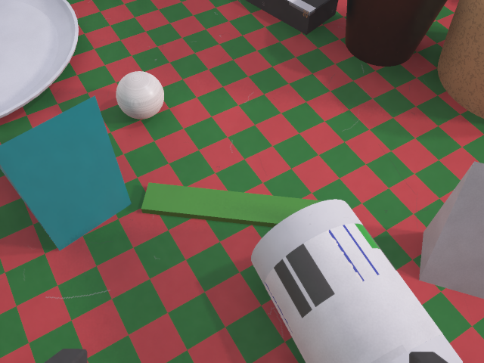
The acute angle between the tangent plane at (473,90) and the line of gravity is 6 deg.
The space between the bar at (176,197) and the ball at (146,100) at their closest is 51 millimetres.
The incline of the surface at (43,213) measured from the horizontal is 90 deg.
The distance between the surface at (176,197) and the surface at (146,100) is 71 millimetres.
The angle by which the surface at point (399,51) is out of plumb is 9 deg.
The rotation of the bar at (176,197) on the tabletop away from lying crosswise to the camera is 6 deg.
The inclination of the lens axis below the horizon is 55 deg.
